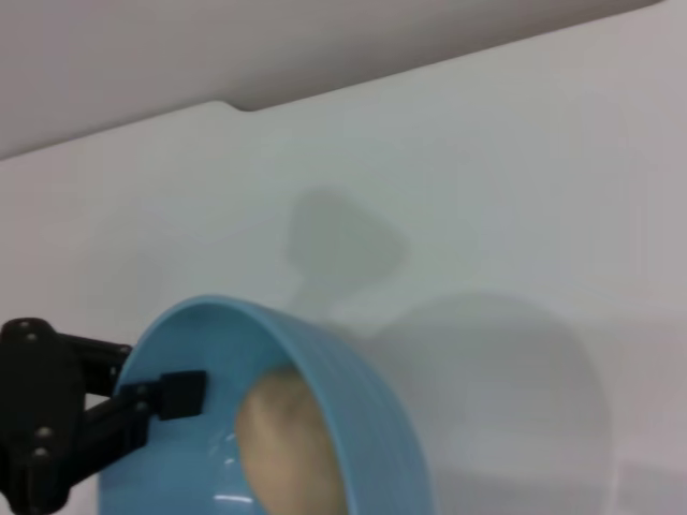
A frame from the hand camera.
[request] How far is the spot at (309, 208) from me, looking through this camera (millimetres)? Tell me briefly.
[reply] About 459 mm.
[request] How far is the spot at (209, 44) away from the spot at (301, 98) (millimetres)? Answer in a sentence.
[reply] It comes to 90 mm.
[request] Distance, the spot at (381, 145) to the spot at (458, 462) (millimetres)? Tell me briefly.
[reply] About 222 mm.
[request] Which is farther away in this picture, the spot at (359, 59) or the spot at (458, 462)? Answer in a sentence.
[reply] The spot at (359, 59) is further away.
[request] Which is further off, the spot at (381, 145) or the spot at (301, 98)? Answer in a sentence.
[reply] That would be the spot at (301, 98).
